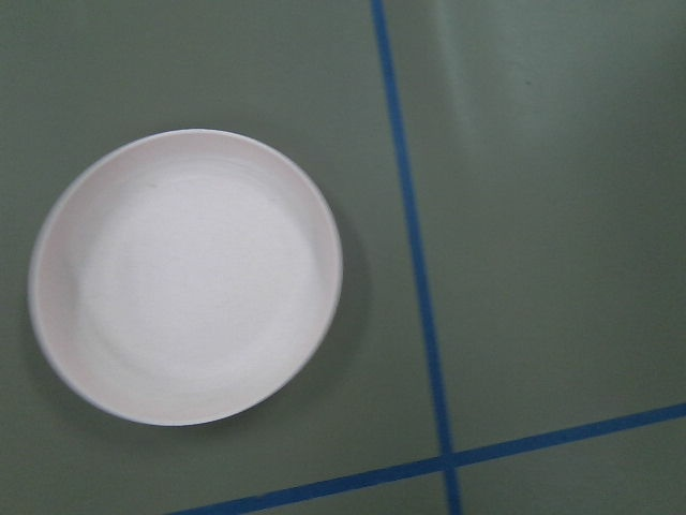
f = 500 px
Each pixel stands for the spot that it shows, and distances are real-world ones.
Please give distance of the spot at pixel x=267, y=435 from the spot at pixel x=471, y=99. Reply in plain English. The distance is about 31 cm.
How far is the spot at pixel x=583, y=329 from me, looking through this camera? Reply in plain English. Roughly 39 cm from the viewpoint.
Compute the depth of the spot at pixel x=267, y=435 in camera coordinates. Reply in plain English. 35 cm from the camera.
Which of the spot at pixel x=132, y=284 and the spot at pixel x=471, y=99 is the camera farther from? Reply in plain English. That would be the spot at pixel x=471, y=99.
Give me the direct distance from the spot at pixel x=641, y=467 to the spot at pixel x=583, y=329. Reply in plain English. Roughly 11 cm.
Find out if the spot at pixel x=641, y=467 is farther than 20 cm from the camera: Yes
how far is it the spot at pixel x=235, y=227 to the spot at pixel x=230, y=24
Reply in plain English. 17 cm
